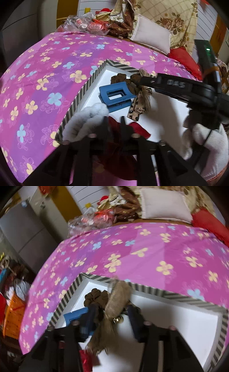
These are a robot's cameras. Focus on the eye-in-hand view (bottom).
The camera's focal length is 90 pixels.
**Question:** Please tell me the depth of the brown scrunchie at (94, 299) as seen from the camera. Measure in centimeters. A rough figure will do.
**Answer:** ~16 cm.

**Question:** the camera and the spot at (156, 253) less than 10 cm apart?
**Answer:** No.

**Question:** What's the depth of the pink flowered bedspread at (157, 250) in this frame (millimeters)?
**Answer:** ~189 mm.

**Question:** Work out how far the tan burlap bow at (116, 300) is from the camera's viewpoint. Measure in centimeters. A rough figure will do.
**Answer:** ~12 cm.

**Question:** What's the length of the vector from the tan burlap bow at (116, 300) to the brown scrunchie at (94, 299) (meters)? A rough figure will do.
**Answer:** ~0.05 m.

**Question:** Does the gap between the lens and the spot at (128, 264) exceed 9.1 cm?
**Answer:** Yes.

